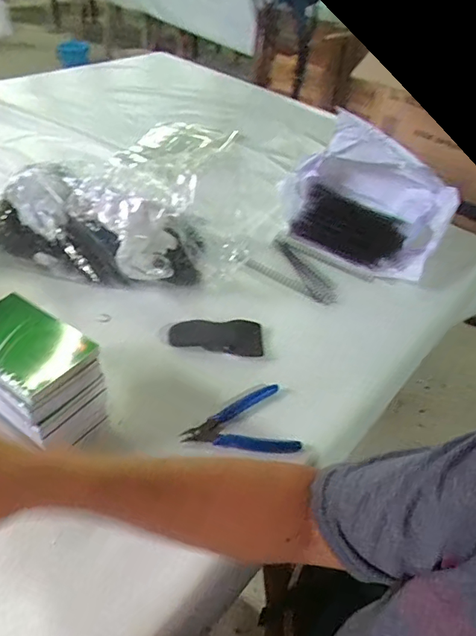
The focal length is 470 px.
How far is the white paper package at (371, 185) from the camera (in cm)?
75.2
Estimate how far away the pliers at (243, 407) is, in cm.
51.8
